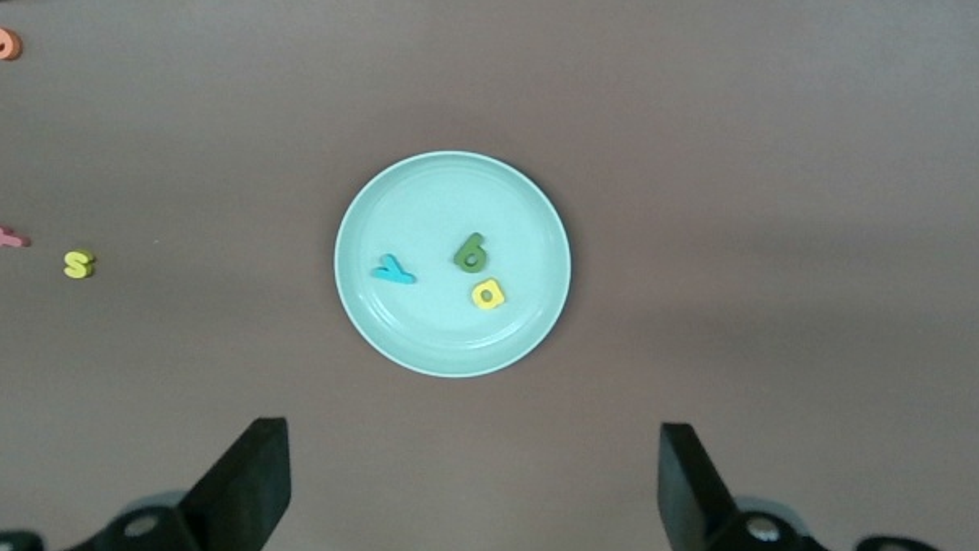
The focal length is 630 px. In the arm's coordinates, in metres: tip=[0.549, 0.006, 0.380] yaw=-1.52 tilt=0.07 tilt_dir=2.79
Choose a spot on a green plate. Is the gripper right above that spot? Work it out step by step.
Green plate: pixel (517, 213)
Where the gripper would land: (516, 198)
Offset right in the picture ≈ 0.001 m
Offset up in the picture ≈ -0.013 m
Picture right, in the arm's axes = (cos(yaw), sin(yaw)) = (cos(-1.52), sin(-1.52)) = (0.051, -0.999)
Picture up, in the arm's axes = (-sin(yaw), cos(yaw)) = (0.999, 0.051)
Move = offset right × picture right + offset up × picture up = 0.001 × (0.051, -0.999) + (-0.013) × (0.999, 0.051) = (-0.013, -0.002) m
New position = tip + move = (0.549, 0.006) + (-0.013, -0.002) = (0.536, 0.004) m
Distance to move = √((-0.013)² + (-0.002)²) = 0.013 m
Lined up (within 0.02 m)? 0.013 < 0.02, so yes
